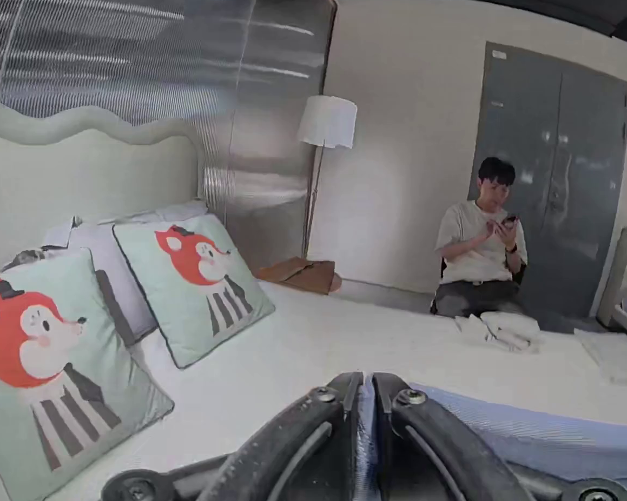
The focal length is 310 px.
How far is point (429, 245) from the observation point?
2477 mm

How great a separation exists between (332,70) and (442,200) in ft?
5.013

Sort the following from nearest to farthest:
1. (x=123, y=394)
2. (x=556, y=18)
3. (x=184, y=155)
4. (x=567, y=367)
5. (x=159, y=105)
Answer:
(x=123, y=394) < (x=567, y=367) < (x=159, y=105) < (x=184, y=155) < (x=556, y=18)

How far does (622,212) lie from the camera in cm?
173.7

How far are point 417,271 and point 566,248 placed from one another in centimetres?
137.9

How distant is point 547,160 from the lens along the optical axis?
6.424ft

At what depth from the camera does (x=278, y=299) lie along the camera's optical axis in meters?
1.130

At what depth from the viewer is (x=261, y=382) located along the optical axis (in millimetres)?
680

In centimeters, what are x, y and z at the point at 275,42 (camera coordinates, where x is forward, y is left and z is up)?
(172.1, 31.0, 134.4)

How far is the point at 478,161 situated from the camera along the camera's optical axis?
2201mm

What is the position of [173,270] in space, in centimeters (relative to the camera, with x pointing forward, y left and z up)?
(77.6, 37.5, -5.2)

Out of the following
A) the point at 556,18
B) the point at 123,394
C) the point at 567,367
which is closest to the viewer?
the point at 123,394

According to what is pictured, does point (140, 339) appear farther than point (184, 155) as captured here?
No

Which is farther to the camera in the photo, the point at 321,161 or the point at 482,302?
the point at 321,161

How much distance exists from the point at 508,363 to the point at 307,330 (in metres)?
0.616

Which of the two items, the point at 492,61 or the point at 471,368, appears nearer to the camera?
the point at 471,368

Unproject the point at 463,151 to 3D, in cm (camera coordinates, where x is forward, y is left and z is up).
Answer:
(221.4, -119.6, 82.1)

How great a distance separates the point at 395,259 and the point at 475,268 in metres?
1.252

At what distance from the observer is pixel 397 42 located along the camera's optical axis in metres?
2.205

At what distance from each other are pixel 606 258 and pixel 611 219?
367 millimetres

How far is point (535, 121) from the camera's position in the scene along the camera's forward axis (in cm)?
192.4

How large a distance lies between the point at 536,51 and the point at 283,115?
7.254 ft

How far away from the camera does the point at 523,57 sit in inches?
71.81
